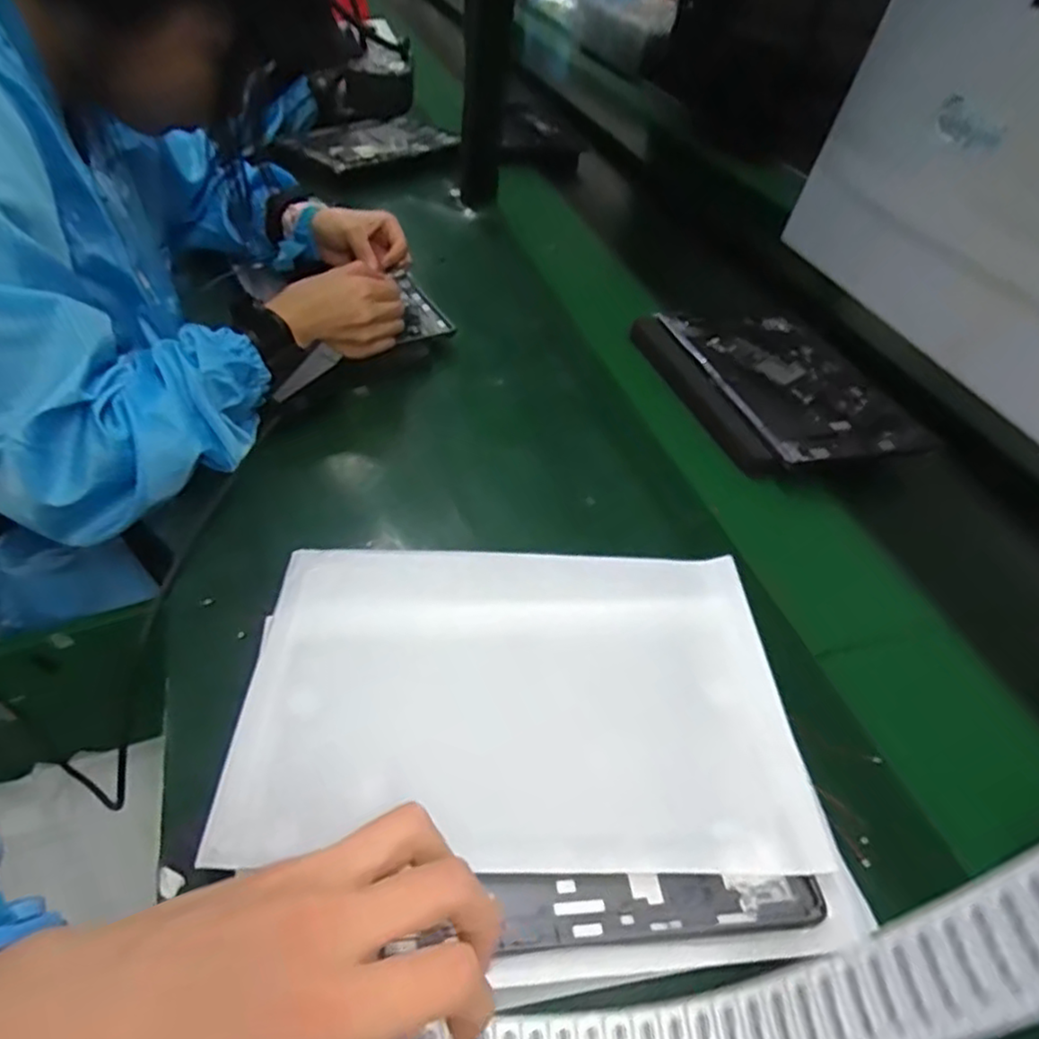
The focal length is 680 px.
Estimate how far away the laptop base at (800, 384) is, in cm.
67.5
